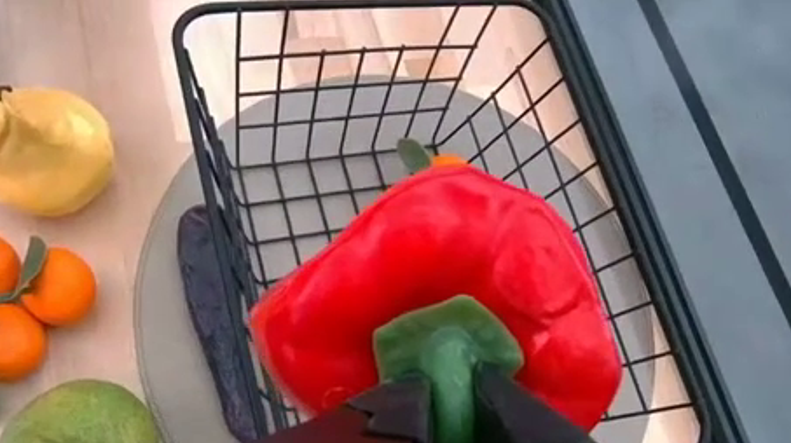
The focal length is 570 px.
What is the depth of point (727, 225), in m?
1.69
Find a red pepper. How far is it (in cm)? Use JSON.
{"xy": [395, 252], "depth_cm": 11.1}
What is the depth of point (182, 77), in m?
0.27
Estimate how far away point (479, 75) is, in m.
0.48
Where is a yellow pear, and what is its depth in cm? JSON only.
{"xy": [41, 131], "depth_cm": 29.6}
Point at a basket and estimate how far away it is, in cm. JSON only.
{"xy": [294, 157], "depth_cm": 40.8}
